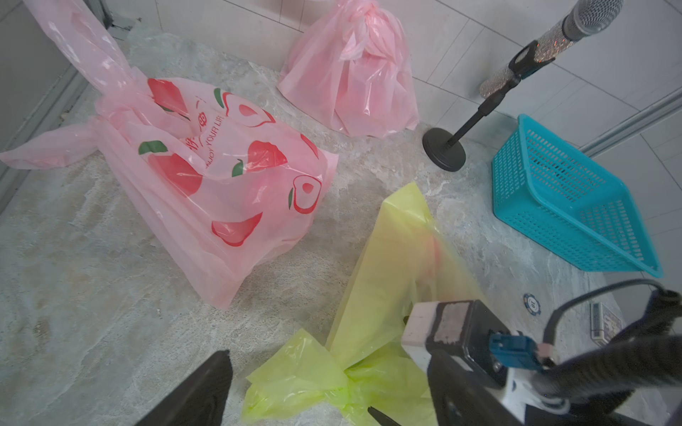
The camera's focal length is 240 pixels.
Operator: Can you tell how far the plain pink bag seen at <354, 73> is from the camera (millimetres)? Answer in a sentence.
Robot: From where the picture was taken, the plain pink bag seen at <354, 73> is about 369 millimetres away.
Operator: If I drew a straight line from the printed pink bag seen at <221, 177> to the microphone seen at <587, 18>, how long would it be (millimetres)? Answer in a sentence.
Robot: The direct distance between the printed pink bag seen at <221, 177> and the microphone seen at <587, 18> works out to 499 millimetres.
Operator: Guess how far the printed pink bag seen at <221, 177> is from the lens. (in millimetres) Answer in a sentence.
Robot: The distance between the camera and the printed pink bag seen at <221, 177> comes out to 252 millimetres.
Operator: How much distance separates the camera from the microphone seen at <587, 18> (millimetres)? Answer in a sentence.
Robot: The microphone seen at <587, 18> lies at roughly 312 millimetres from the camera.
